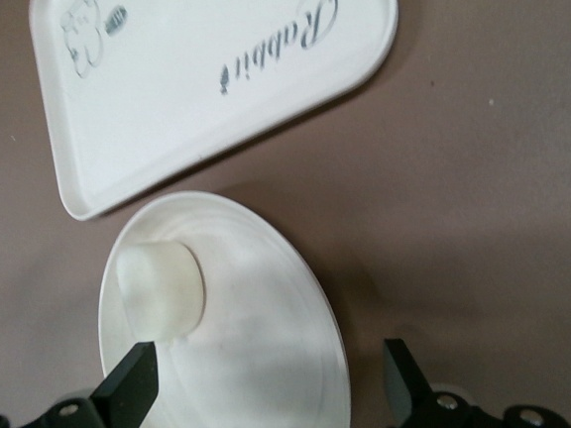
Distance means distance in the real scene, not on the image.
Q1. dist the spot at [37, 199] to the spot at [515, 29]?
A1. 0.417 meters

Q2. dist the spot at [287, 116] to the plate at [263, 306]?
A2. 0.107 meters

Q3. dist the spot at [297, 361] to the spot at [219, 371]?
A3. 0.062 meters

Q4. dist the spot at [199, 287] to the spot at [543, 118]?
A4. 0.202 meters

Q5. Taking the spot at [515, 29] as the reference, how far behind it is the plate at [263, 306] in depth?
A5. 0.073 meters

Q6. Guess how far the spot at [543, 118] is from the lens.
A6. 0.144 meters

Q7. I need to know which is nearer the camera, the spot at [287, 116] or the spot at [37, 199].
A7. The spot at [287, 116]

Q8. Depth estimate for the spot at [219, 371], please.
A8. 0.243 meters

